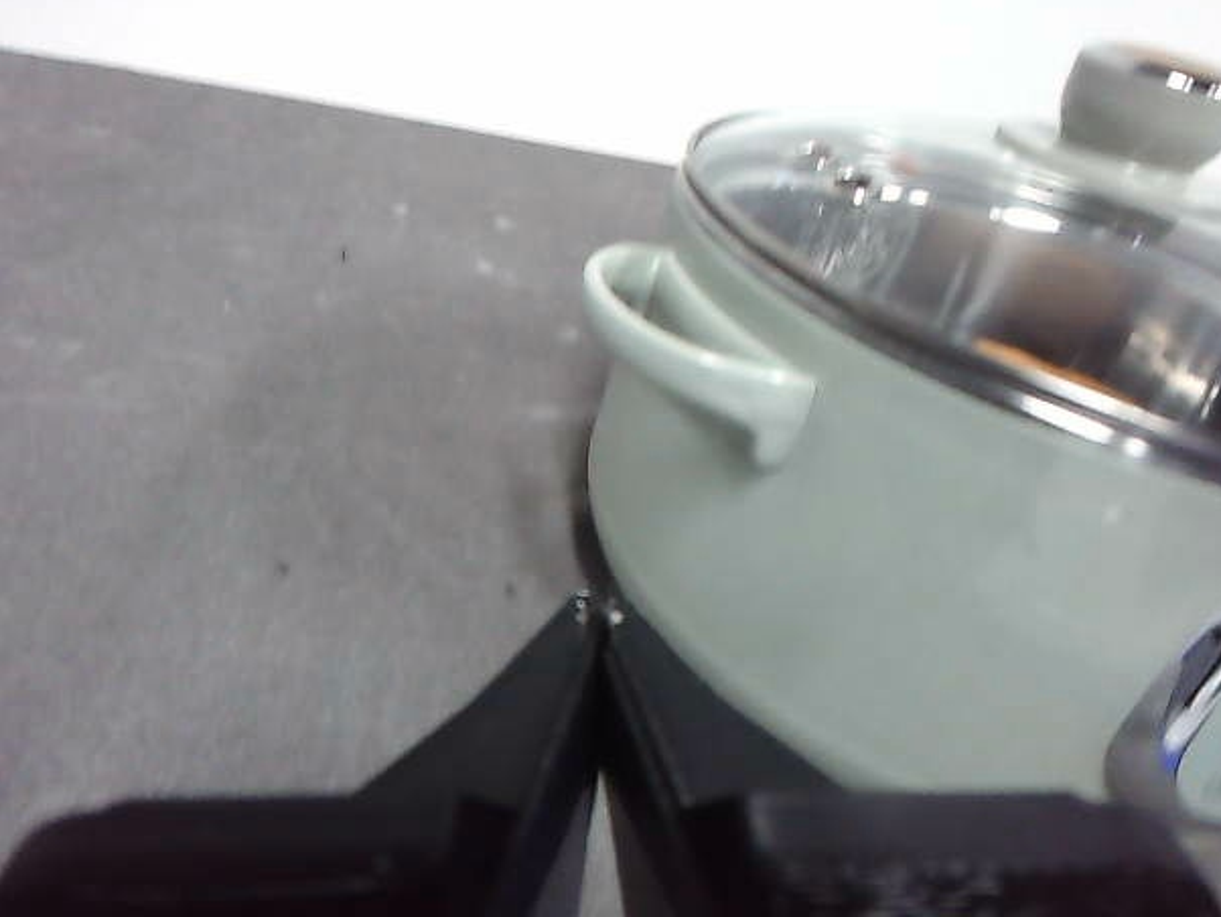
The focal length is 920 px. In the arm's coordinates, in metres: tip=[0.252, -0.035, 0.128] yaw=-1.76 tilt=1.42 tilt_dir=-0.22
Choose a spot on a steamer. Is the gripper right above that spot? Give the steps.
Steamer: at (887, 554)
Going straight down, the gripper lands: below the picture
Offset right in the picture ≈ 0.073 m
Offset up in the picture ≈ 0.066 m
Picture right, in the arm's axes = (cos(yaw), sin(yaw)) = (cos(-1.76), sin(-1.76)) = (-0.188, -0.982)
Picture up, in the arm's axes = (-sin(yaw), cos(yaw)) = (0.982, -0.188)
Move = offset right × picture right + offset up × picture up = 0.073 × (-0.188, -0.982) + 0.066 × (0.982, -0.188) = (0.051, -0.084) m
Target = tip + move = (0.252, -0.035) + (0.051, -0.084) = (0.303, -0.119) m
Distance to move = √(0.051² + (-0.084)²) = 0.098 m
Lined up (within 0.02 m)? 0.098 ≥ 0.02, so no
